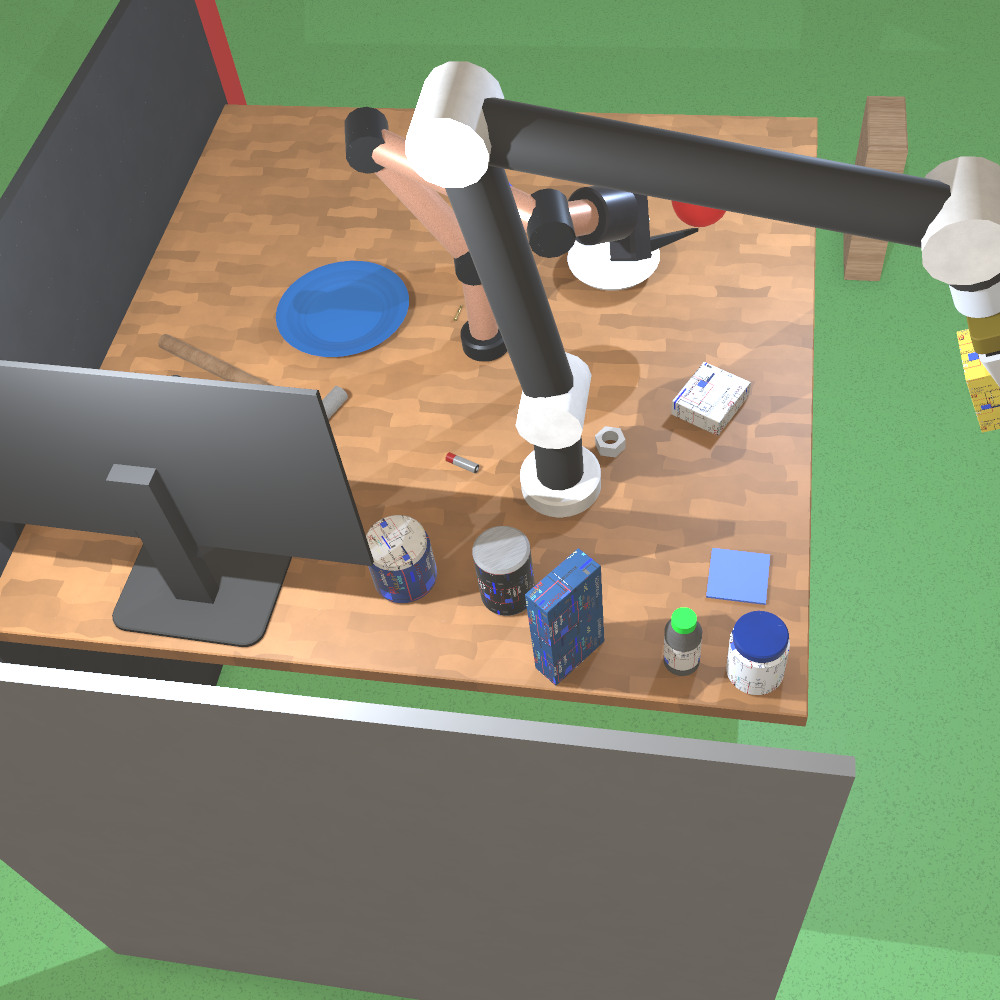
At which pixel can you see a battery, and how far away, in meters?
[462, 462], 1.731 meters

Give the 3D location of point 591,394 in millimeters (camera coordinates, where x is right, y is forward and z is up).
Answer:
(138, 1802, 159)

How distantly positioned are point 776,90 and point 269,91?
5.075ft

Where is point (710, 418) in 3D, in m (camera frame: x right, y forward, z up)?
(0.301, 1.714, 0.117)

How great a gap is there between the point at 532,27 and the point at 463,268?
2413 mm

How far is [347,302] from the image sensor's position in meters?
1.962

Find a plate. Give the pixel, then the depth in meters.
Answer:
[342, 308], 1.955 meters

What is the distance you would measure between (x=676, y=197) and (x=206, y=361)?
0.933m

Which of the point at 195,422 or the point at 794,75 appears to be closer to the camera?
the point at 195,422

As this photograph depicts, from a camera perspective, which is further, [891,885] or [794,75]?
[794,75]

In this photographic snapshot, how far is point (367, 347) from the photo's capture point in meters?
1.877

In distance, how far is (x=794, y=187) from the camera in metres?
1.179

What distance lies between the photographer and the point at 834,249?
3.095m

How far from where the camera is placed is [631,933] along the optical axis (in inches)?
62.25

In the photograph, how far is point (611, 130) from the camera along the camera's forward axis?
46.89 inches

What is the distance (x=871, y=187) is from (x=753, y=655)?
54.9 cm

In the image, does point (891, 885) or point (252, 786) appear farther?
point (891, 885)

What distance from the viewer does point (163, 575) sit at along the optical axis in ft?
5.223

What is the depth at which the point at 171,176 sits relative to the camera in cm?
212.6
